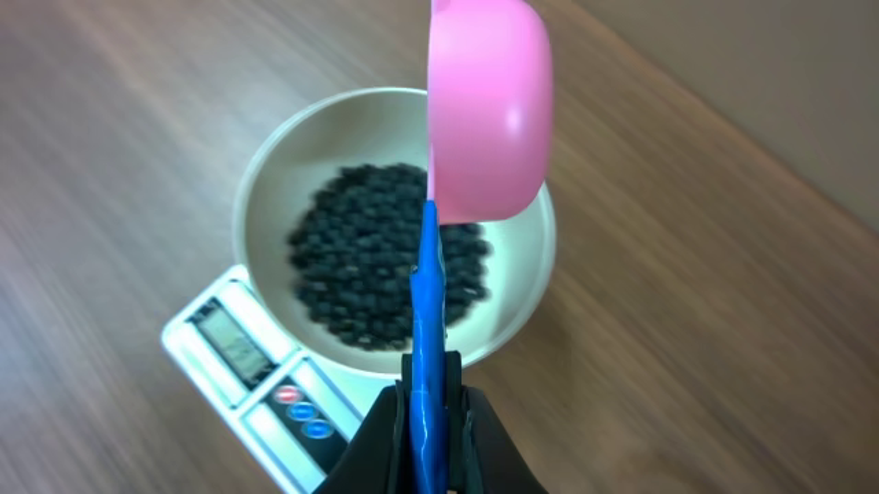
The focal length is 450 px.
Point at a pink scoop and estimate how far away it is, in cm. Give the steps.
Pixel: (489, 59)
Edge pixels: (429, 111), (551, 111)
Apparent size = 551 − 429 = 122 px
True size ≈ 3.5 cm
Depth = focal length × true size ÷ apparent size = 450 × 3.5 ÷ 122 = 12.9 cm
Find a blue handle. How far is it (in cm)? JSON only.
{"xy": [429, 276], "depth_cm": 9.5}
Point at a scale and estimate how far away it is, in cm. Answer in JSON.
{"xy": [291, 402], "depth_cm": 27.9}
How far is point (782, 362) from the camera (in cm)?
33.8
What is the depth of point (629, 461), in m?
0.303
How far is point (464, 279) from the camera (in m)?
0.289
